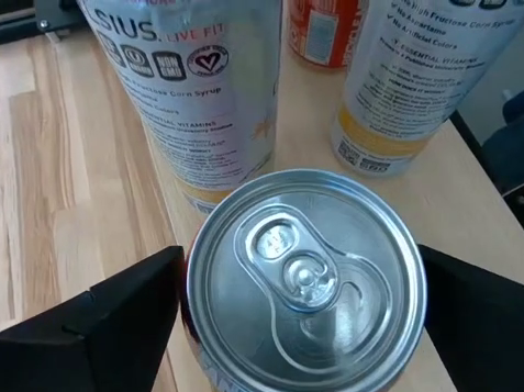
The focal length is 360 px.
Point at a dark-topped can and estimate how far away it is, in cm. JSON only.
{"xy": [305, 286], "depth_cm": 8.7}
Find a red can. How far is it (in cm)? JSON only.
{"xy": [323, 20], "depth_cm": 21.8}
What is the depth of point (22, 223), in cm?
36.9
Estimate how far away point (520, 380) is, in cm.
6.5
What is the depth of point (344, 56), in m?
0.240
